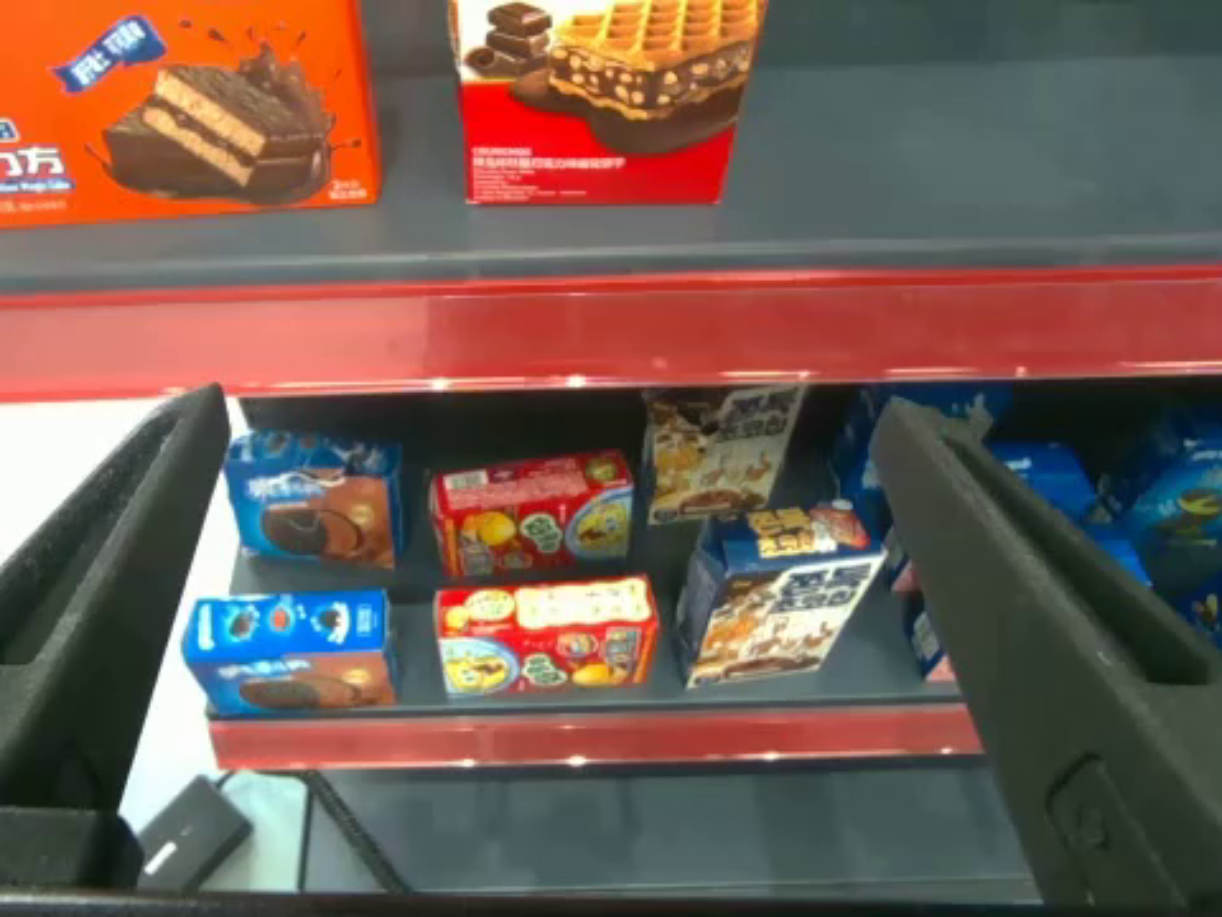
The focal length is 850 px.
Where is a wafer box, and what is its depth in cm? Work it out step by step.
Pixel: (604, 80)
Opposite edges: (462, 101), (739, 101)
Span in pixels = 739 - 462 = 277 px
Actual span ≈ 9.2 cm
Depth = focal length * actual span / span in pixels = 850 * 9.2 / 277 = 28.2 cm
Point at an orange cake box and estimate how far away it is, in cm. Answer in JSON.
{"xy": [57, 113], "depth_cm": 28.2}
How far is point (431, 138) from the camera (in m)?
0.342
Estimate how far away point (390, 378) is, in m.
0.304
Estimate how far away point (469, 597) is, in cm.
57.3
